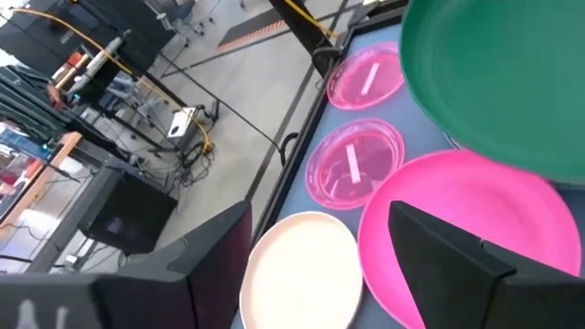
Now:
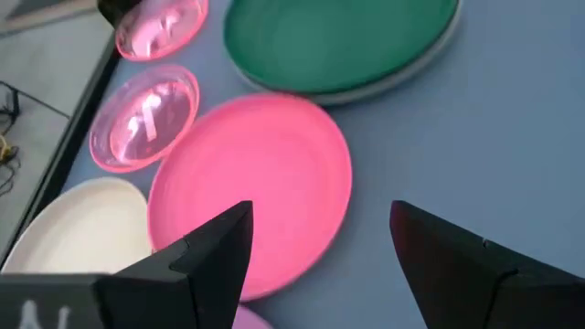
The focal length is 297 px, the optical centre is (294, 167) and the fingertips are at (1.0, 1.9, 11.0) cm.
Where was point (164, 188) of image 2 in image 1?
[369, 229]
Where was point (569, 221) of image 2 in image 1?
out of view
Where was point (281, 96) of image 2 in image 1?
[483, 158]
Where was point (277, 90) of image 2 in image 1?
[476, 152]
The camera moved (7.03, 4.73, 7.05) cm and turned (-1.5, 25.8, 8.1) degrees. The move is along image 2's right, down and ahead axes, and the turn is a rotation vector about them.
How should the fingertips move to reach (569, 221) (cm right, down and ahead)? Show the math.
Match in image 1: out of view, so can't triangulate
Estimated depth: about 20.2 cm
Right of the camera: about 18.9 cm
Down from the camera: about 3.7 cm
From the fingertips = (right, down, depth) - fingertips = (18.9, 3.7, 20.2) - (1.0, 1.9, 11.0) = (17.9, 1.8, 9.2) cm
Between the fingers? no
